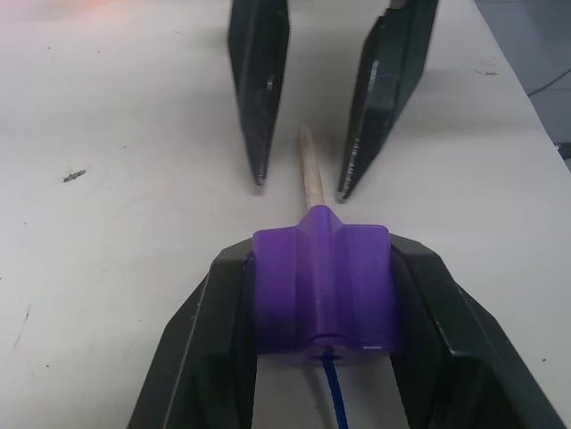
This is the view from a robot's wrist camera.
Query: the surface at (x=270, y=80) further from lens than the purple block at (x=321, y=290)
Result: yes
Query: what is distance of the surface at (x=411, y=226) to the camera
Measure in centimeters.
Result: 10.6 cm
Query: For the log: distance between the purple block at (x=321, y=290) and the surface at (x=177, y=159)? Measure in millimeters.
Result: 73 mm
